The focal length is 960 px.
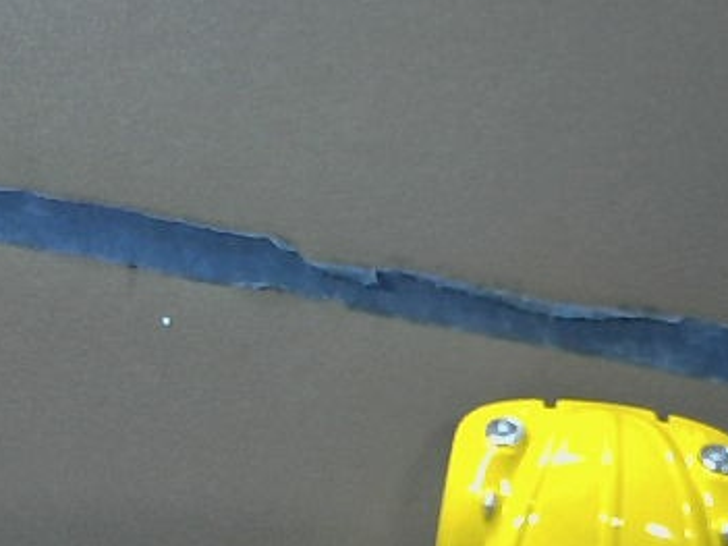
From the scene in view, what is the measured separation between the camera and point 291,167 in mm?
163

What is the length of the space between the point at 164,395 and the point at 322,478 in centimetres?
3.0

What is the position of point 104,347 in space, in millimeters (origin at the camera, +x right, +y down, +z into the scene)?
(-44, 13, 168)

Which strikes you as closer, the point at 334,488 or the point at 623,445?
the point at 623,445

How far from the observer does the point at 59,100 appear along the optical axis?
16.8 cm

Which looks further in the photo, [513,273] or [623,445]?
[513,273]

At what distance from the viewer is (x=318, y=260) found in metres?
0.162

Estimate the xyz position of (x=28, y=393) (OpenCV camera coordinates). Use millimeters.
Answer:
(-57, 20, 170)

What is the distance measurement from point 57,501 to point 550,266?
0.093 meters

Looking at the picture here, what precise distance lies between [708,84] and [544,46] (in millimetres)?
27

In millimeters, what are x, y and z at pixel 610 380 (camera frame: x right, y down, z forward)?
(41, 18, 156)

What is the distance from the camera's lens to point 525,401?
149 millimetres

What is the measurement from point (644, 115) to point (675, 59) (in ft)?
0.034

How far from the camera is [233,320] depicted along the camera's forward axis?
0.165 metres

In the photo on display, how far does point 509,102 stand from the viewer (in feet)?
0.516

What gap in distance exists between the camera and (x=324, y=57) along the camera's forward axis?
0.530ft

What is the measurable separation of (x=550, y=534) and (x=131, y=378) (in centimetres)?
7.7

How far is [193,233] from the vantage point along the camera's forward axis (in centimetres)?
16.5

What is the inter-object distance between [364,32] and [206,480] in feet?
0.262

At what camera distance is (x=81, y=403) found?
169 mm

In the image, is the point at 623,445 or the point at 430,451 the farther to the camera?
the point at 430,451
